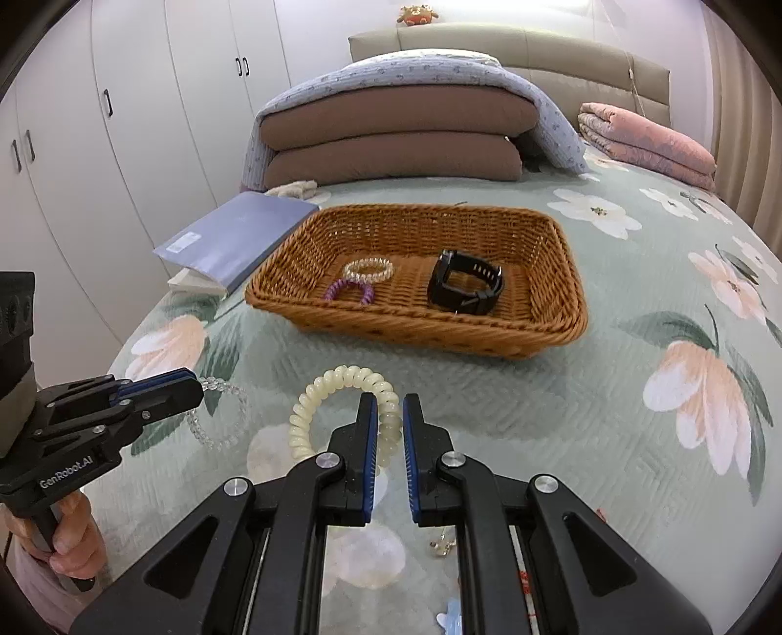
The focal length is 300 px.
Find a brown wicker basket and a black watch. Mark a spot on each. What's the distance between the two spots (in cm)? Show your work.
Brown wicker basket: at (538, 311), depth ≈ 24.3 cm
Black watch: at (476, 303), depth ≈ 23.1 cm
Gap in the image plane ≈ 6.3 cm
Depth gap = 24.3 − 23.1 = 1.2 cm
Total distance = √(gap in the image plane² + depth gap²) = √(6.3² + 1.2²) = 6.4 cm
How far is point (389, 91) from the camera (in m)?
0.479
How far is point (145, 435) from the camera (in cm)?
21.5
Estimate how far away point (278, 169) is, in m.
0.616
